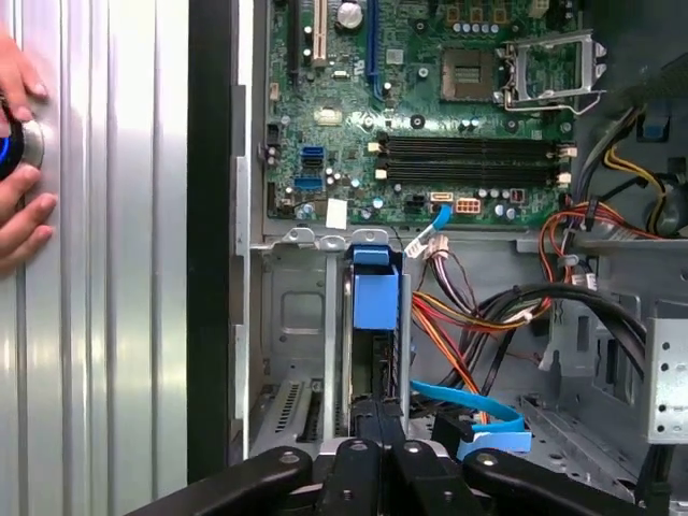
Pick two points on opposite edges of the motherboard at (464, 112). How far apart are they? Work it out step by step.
Physical span ≈ 24.3 cm
Edge pixels: (267, 109), (573, 114)
Span in the image = sqrt((573 - 267)^2 + (114 - 109)^2) = 306 px
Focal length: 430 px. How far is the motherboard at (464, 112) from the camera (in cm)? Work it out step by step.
Distance = focal length * physical span / span in the image = 430 * 24.3 / 306 = 34.1 cm
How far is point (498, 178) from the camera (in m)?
0.334
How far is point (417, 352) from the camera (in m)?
0.360
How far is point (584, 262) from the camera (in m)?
0.309
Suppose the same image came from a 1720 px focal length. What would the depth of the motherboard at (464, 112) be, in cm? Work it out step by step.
Distance = focal length * physical span / span in the image = 1720 * 24.3 / 306 = 136.6 cm
